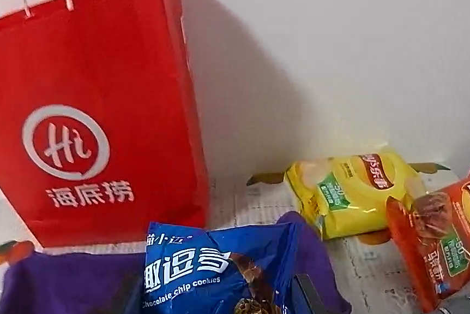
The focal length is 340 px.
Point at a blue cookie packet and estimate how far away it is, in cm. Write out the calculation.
Location: (215, 288)
Endpoints: (144, 293), (288, 293)
Size in pixels = 288 - 144 = 144 px
Physical size ≈ 4.8 cm
Depth = focal length × physical size / size in pixels = 340 × 4.8 / 144 = 11.3 cm
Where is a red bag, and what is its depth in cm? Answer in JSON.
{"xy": [73, 99], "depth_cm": 24.5}
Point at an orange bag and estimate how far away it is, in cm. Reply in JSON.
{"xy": [449, 232], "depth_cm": 27.9}
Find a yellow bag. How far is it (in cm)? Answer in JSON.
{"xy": [342, 195], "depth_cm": 34.0}
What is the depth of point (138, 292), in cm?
10.4
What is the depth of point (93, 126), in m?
0.266
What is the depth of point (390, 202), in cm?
32.9
